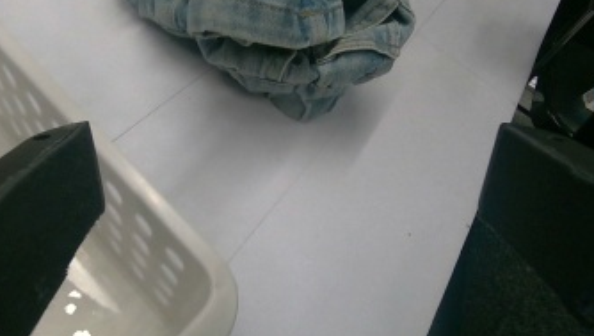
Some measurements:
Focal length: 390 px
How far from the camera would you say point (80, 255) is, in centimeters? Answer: 17.2 cm or so.
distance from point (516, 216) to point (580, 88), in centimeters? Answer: Around 96.1 cm, point to point.
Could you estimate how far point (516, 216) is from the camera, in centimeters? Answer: It's roughly 8.5 cm from the lens.
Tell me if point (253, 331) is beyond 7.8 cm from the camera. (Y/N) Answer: Y.
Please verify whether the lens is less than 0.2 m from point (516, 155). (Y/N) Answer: Y.
